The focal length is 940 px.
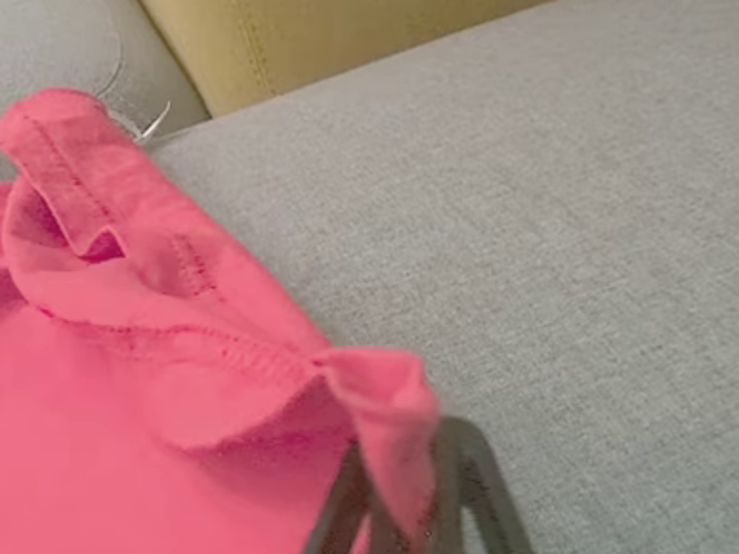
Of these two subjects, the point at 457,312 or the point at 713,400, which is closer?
the point at 713,400

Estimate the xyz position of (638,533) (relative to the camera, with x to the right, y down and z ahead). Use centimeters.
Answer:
(5.3, 5.1, 17.9)

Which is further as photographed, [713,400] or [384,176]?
[384,176]

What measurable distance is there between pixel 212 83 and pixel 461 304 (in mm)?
370

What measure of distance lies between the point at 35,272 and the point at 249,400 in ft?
0.31

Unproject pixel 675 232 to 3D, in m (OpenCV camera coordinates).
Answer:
(0.083, -0.012, 0.256)

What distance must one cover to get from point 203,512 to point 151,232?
0.09m

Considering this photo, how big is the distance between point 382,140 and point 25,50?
1.144 feet

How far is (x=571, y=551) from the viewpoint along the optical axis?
17.9 cm

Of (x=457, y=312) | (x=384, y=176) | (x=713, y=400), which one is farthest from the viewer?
(x=384, y=176)

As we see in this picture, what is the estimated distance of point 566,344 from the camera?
22.7 centimetres

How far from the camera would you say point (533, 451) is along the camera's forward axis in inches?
7.93

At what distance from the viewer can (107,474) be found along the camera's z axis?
0.671 feet

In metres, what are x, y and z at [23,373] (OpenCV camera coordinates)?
(-0.088, 0.025, 0.243)

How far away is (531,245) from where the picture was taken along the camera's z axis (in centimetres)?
26.2

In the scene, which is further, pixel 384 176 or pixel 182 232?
pixel 384 176

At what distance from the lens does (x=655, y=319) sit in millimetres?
228

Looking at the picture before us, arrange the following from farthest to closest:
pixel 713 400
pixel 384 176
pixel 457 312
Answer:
1. pixel 384 176
2. pixel 457 312
3. pixel 713 400

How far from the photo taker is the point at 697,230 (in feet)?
0.83

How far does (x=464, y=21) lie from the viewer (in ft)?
1.73

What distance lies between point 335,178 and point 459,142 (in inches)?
1.72

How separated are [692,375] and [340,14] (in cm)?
35.0

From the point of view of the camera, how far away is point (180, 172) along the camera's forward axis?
0.35 meters
